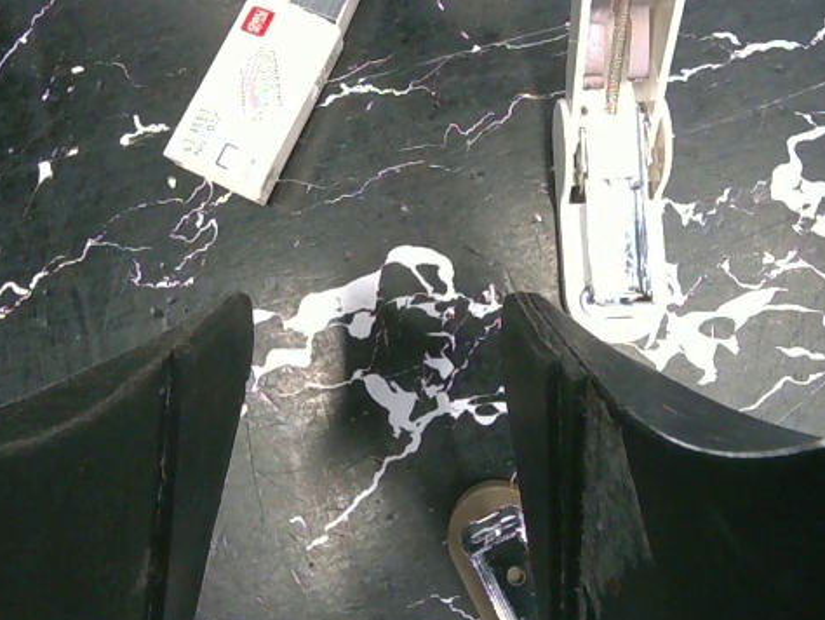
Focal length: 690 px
[request] How far off are the gripper fingertips from the white stapler near <622, 100>? I need it in cm. Number only.
[reply] 8.2
[request] Do you need to move left to be aligned with the metal plate near <498, 570>? (Y/N)
[reply] N
[request] what is distance of the metal plate near <498, 570> to the camera
I need it in cm. Number only.
[reply] 17.6
